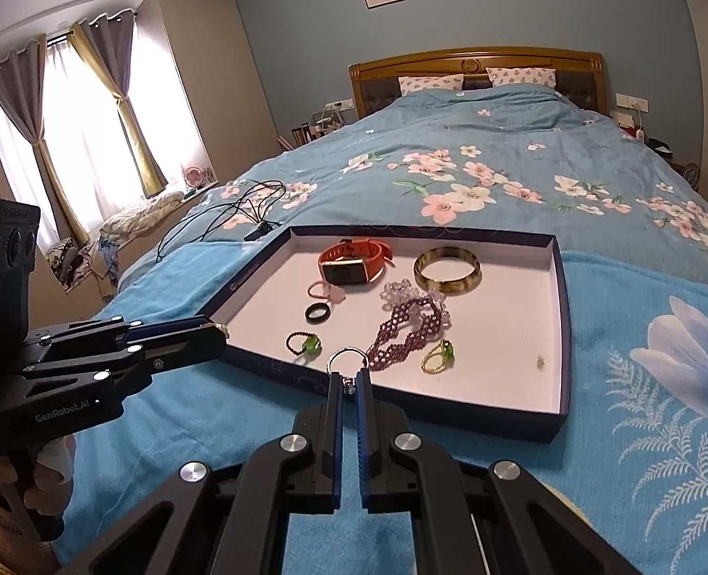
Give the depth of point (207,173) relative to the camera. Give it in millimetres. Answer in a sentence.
It's 2294 millimetres away.
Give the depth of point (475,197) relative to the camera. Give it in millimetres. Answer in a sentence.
It's 532 millimetres away.
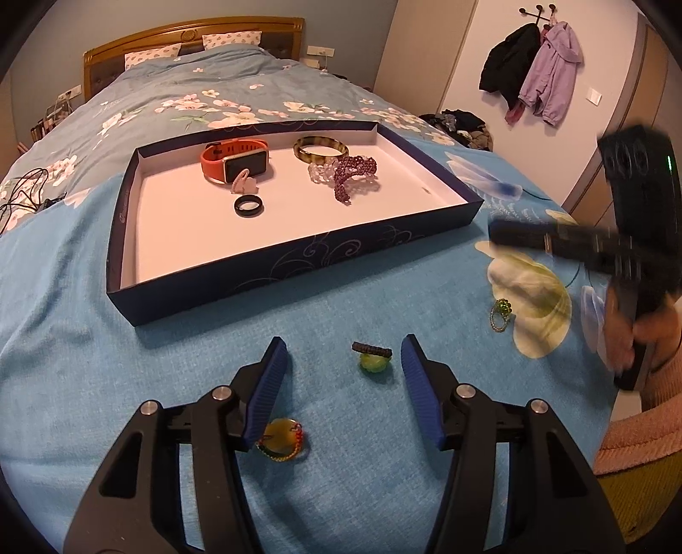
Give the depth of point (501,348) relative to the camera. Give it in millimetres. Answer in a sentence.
It's 154 millimetres away.
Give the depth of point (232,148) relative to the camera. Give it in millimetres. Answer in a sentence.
It's 227 millimetres away.
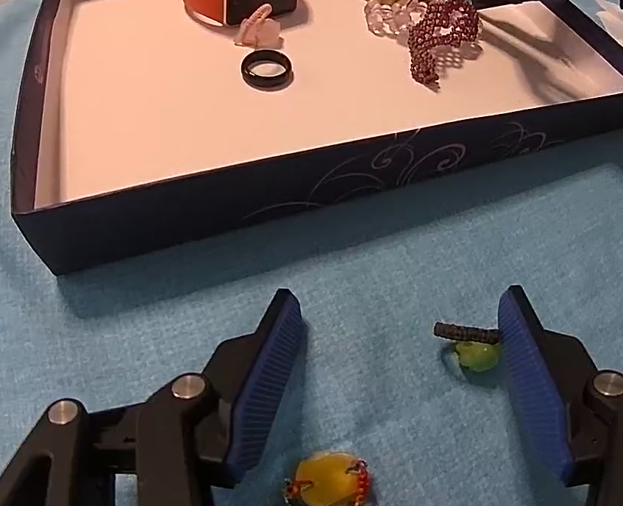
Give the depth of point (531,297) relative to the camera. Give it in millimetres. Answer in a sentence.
It's 143 millimetres away.
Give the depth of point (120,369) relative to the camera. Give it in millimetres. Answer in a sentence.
It's 118 millimetres away.
